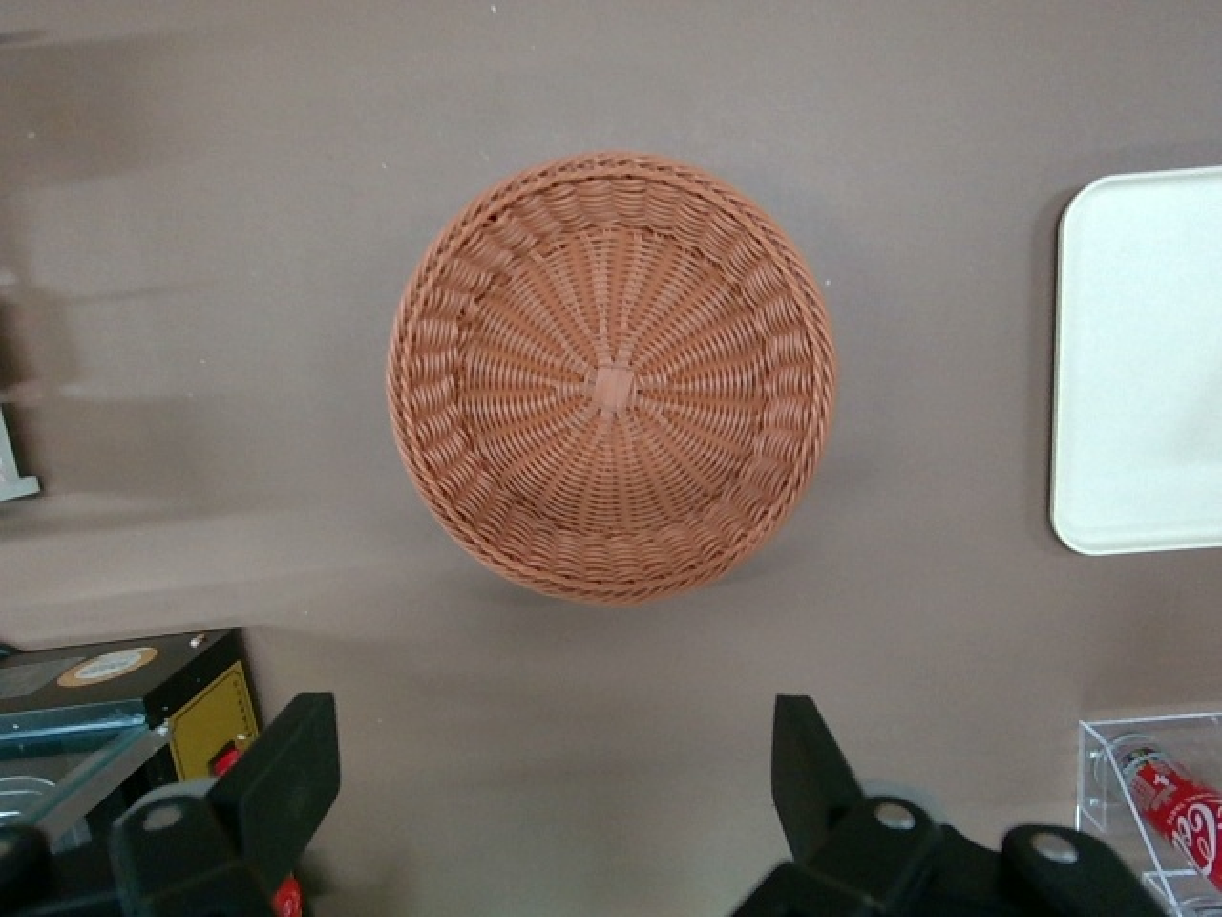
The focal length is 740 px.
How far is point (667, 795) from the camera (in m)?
0.598
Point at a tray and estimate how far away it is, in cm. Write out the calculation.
Location: (1146, 363)
Endpoints: (1135, 174), (1135, 553)
Size in the image = 553 − 174 = 379 px
Real size ≈ 26.7 cm
Depth = focal length × real size / size in the image = 740 × 26.7 / 379 = 52.1 cm
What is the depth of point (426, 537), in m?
0.562
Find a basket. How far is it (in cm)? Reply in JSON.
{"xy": [611, 379], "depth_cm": 52.6}
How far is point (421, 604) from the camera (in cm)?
57.3
